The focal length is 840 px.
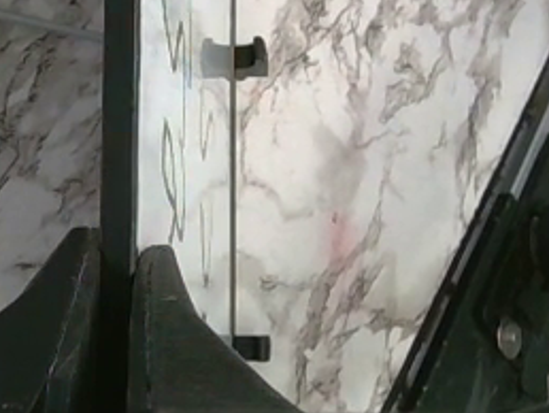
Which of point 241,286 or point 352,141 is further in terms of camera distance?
point 352,141

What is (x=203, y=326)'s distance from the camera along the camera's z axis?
0.103 meters

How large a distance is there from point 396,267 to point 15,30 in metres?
0.298

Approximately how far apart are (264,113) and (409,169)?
0.138m

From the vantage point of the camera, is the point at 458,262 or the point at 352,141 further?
the point at 458,262

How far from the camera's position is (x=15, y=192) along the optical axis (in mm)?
358

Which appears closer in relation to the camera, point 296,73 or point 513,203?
point 296,73

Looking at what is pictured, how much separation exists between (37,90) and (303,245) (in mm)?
191

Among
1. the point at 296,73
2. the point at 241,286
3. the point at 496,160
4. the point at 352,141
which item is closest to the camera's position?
the point at 241,286

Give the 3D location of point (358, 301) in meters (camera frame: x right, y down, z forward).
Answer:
(0.049, 0.057, 0.526)

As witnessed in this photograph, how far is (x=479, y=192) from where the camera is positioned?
2.083 ft

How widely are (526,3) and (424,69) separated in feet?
0.547

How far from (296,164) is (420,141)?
0.413 ft

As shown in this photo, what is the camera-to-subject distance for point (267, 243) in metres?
0.472

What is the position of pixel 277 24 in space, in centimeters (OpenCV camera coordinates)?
(0.1, -10.7, 49.2)

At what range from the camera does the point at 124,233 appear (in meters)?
0.129

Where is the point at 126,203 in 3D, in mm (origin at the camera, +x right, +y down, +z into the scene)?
(-23, -1, 129)

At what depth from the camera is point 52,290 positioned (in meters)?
0.113

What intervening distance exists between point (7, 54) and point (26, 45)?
0.036 ft

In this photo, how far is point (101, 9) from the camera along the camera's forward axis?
0.400 metres

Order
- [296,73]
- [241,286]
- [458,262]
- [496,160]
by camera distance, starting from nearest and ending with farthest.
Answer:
[241,286] < [296,73] < [458,262] < [496,160]

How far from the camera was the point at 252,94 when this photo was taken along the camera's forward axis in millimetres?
471

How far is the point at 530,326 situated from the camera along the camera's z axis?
25.78 inches
